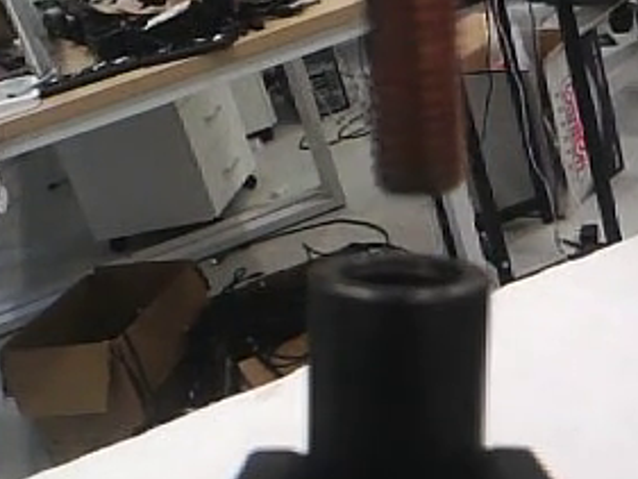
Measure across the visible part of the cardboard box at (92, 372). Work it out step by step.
Real size ≈ 40.3 cm
Edges: (29, 417), (207, 291)
Apparent size = √((207 - 29)² + (417 - 291)²) = 218 px
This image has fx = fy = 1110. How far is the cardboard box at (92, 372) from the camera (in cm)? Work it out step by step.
Distance from the camera = focal length · real size / apparent size = 1110 · 40.3 / 218 = 205.2 cm
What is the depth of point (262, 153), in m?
3.595
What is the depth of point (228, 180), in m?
3.216
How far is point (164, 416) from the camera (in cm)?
204.2
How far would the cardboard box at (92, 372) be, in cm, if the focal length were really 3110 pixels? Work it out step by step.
Distance from the camera = focal length · real size / apparent size = 3110 · 40.3 / 218 = 574.9 cm
